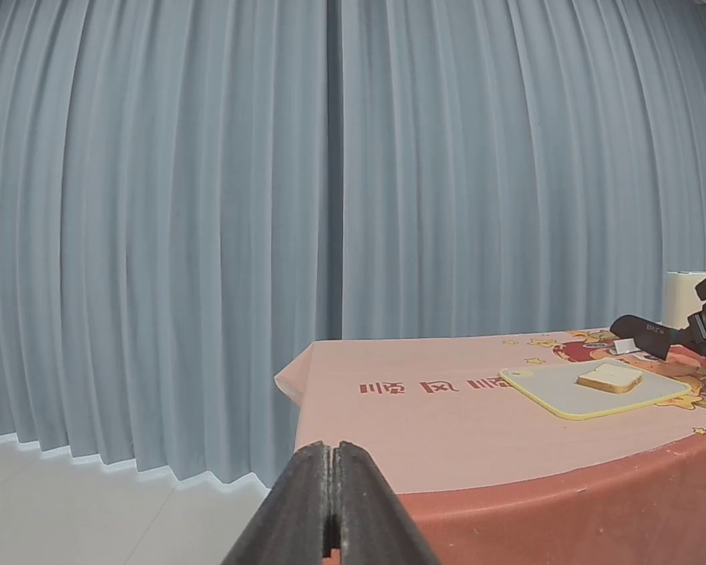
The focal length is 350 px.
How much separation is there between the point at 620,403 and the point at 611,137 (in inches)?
61.14

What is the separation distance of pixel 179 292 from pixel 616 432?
1.349 metres

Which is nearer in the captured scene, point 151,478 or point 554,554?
point 554,554

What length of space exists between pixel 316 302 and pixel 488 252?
2.340ft

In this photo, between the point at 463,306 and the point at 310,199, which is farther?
the point at 463,306

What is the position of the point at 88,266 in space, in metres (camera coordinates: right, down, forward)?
(-1.097, -0.058, 1.196)

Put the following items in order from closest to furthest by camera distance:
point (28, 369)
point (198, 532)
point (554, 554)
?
point (554, 554) < point (198, 532) < point (28, 369)

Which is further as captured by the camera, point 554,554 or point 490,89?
point 490,89

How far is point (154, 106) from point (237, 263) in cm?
78.8

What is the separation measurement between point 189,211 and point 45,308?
2.684 ft

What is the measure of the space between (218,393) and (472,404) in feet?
3.643

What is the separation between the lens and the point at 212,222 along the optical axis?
1233 mm

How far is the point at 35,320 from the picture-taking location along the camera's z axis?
1178 millimetres

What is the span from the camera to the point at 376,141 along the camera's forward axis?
1.284 m

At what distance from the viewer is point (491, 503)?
236 mm

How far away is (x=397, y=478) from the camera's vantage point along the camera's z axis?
0.907 feet

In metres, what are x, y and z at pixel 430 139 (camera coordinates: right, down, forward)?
(0.318, -0.569, 1.322)

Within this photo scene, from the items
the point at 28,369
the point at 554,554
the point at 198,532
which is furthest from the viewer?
the point at 28,369

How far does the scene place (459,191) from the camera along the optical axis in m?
1.329

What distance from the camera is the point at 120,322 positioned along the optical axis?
1240 mm

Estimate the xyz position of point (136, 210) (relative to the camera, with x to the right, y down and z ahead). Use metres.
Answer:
(-0.869, -0.290, 1.220)

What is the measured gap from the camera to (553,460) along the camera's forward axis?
28.5 centimetres

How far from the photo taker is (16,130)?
110.8 centimetres
